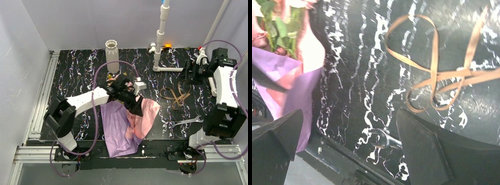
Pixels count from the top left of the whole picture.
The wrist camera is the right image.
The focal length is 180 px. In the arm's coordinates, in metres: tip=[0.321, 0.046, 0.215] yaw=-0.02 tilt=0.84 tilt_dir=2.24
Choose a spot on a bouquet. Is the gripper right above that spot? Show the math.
Bouquet: pixel (306, 51)
Spot straight below the gripper: (416, 75)
Offset right in the image ≈ -0.282 m
Offset up in the image ≈ 0.036 m
Image right, in the arm's axes = (cos(yaw), sin(yaw)) = (cos(-0.02), sin(-0.02)) = (1.000, -0.020)
Image up, in the arm's axes = (-sin(yaw), cos(yaw)) = (0.020, 1.000)
Move = offset right × image right + offset up × image up = -0.282 × (1.000, -0.020) + 0.036 × (0.020, 1.000) = (-0.281, 0.042) m
Target = tip + move = (0.321, 0.046) + (-0.281, 0.042) = (0.040, 0.088) m
Length of the move = √((-0.281)² + 0.042²) = 0.284 m
Lined up (within 0.02 m)? 0.284 ≥ 0.02, so no
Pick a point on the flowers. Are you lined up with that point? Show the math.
Flowers: pixel (280, 19)
Spot straight below the gripper: (416, 75)
Offset right in the image ≈ -0.319 m
Offset up in the image ≈ 0.115 m
Image right, in the arm's axes = (cos(yaw), sin(yaw)) = (cos(-0.02), sin(-0.02)) = (1.000, -0.020)
Image up, in the arm's axes = (-sin(yaw), cos(yaw)) = (0.020, 1.000)
Move = offset right × image right + offset up × image up = -0.319 × (1.000, -0.020) + 0.115 × (0.020, 1.000) = (-0.317, 0.121) m
Target = tip + move = (0.321, 0.046) + (-0.317, 0.121) = (0.004, 0.167) m
Length of the move = √((-0.317)² + 0.121²) = 0.339 m
Lined up (within 0.02 m)? 0.339 ≥ 0.02, so no
